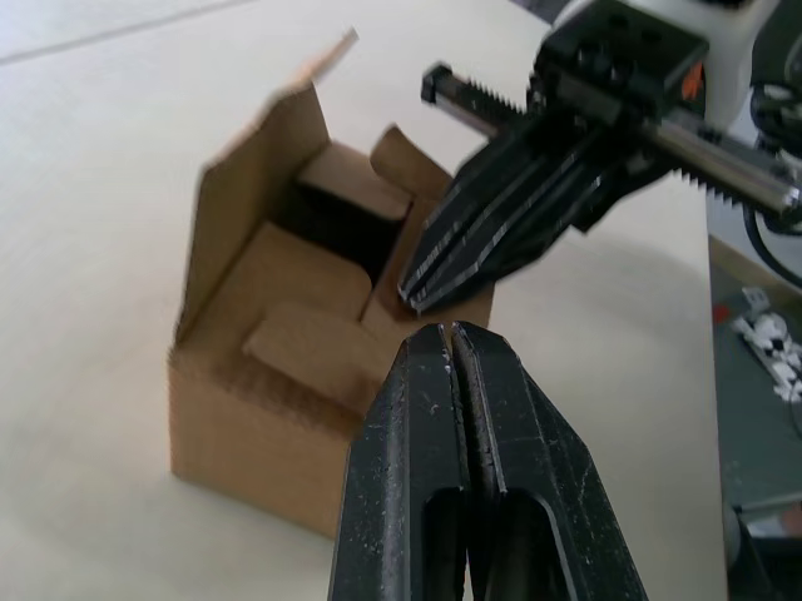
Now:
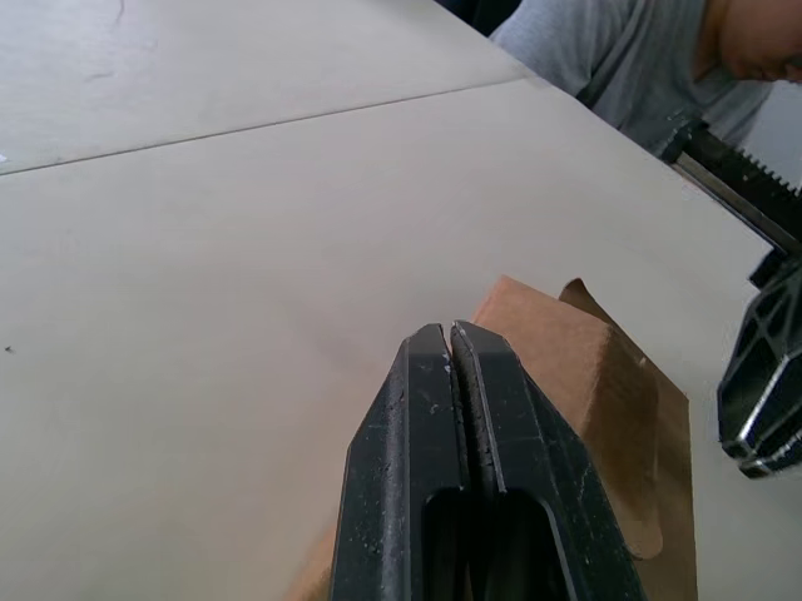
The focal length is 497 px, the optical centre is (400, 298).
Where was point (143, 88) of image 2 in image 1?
out of view
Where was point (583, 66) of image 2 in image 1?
out of view
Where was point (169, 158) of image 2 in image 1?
[38, 75]
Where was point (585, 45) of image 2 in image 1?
out of view
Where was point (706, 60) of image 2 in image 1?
out of view
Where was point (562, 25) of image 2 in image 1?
out of view
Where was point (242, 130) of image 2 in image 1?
[114, 43]
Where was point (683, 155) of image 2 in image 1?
moved
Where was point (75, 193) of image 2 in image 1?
out of view
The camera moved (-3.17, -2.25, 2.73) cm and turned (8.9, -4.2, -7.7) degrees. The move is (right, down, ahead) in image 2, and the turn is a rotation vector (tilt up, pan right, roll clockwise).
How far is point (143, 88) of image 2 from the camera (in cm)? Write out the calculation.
Match in image 1: out of view, so can't triangulate
Depth by eye ≈ 25.7 cm
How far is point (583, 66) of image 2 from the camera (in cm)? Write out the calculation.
Match in image 1: out of view, so can't triangulate
Depth by eye ≈ 68.5 cm
